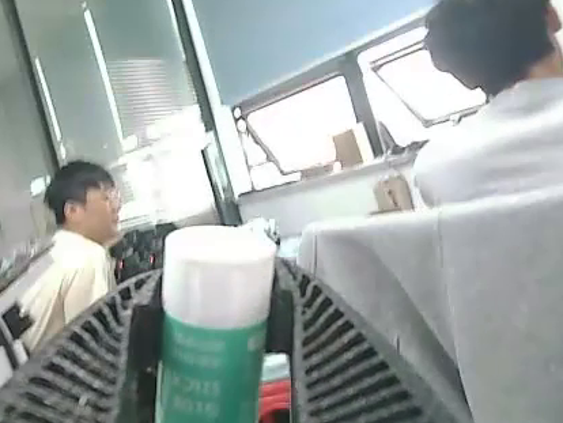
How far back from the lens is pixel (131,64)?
Roughly 3.0 metres.
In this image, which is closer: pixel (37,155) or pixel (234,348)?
That would be pixel (234,348).
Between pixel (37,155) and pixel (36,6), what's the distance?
I get 0.7 metres.
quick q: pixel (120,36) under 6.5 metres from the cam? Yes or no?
yes
